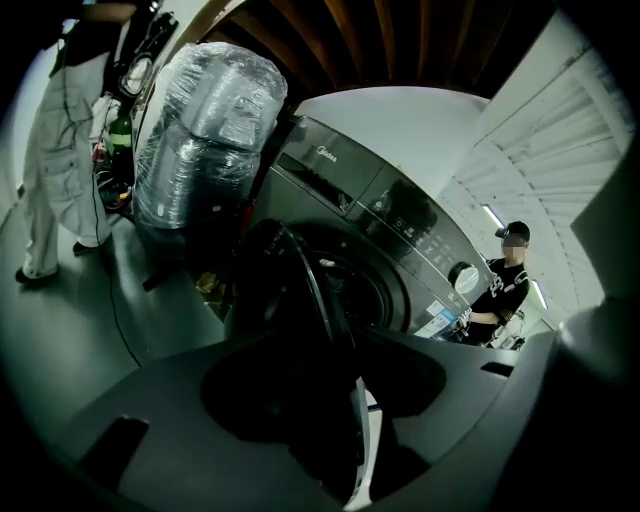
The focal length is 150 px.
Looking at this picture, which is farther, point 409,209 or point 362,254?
point 362,254

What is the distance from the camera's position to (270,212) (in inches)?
13.03

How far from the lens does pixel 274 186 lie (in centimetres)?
31.0

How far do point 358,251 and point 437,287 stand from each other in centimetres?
19.1

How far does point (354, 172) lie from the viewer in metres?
0.253

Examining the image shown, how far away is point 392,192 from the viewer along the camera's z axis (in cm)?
24.4

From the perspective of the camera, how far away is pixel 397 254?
0.274m

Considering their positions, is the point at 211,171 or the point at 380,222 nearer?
the point at 380,222

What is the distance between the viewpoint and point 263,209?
0.335m

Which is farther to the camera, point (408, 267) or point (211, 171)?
point (211, 171)

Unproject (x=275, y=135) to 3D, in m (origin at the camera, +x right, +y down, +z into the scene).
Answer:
(-0.364, -0.946, 0.984)

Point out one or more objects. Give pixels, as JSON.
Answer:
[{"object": "door", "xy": [300, 289]}]

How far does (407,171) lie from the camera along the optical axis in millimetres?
1187

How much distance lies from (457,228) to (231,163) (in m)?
0.861

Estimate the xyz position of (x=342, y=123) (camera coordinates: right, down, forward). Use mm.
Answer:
(208, -1310, 1216)

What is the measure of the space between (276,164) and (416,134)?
1.523 meters

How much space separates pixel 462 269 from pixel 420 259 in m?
0.097

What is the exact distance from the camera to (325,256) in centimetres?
32.5
